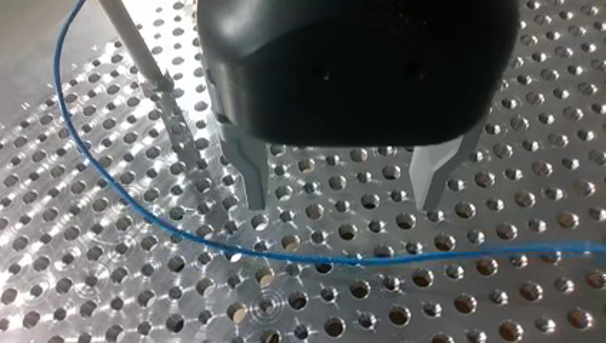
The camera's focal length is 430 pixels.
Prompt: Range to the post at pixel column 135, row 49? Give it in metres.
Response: 0.251 metres.

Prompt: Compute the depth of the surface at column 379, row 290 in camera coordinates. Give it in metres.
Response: 0.195 metres.

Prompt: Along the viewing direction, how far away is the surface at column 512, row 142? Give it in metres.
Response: 0.223 metres.

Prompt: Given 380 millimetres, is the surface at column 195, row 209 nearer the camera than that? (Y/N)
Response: Y.

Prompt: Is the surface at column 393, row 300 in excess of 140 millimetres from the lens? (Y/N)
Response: Y.

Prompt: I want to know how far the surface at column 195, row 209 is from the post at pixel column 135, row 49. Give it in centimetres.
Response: 10.2 centimetres.

